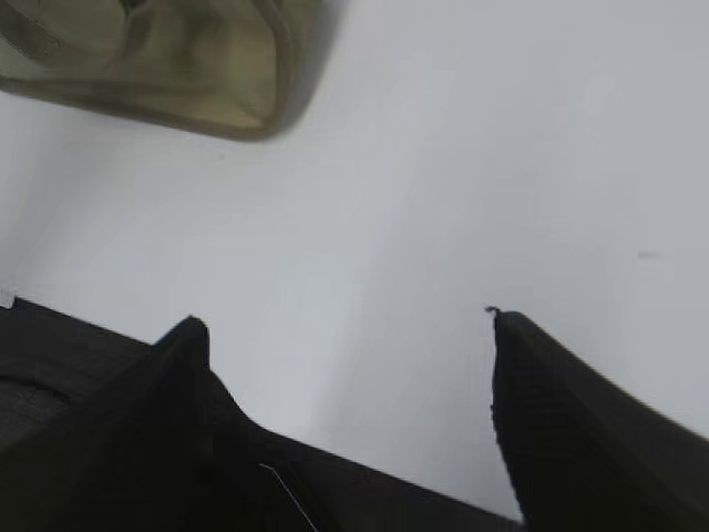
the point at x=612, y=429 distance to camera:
7.6 centimetres
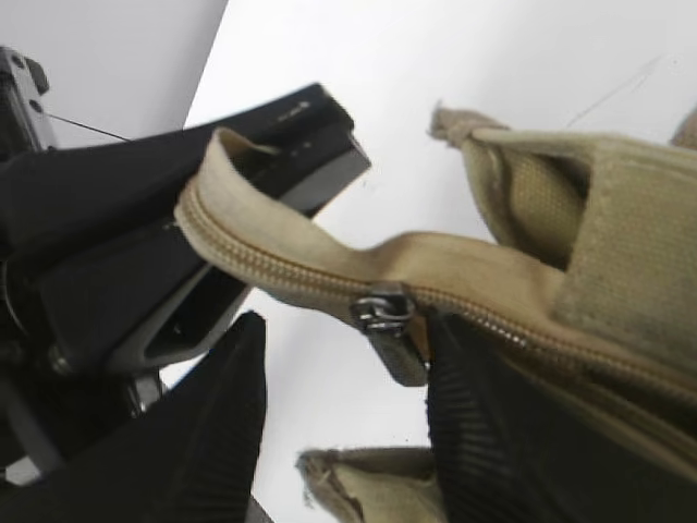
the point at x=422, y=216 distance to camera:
35.7 centimetres
